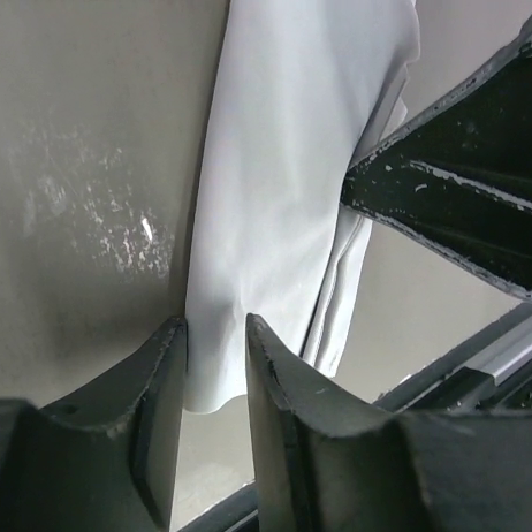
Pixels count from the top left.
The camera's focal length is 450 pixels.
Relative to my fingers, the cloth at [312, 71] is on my right.
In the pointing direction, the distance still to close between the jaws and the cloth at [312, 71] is 68 millimeters.
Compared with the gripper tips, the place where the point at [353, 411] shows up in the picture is lower.
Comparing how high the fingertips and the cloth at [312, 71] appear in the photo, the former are lower.
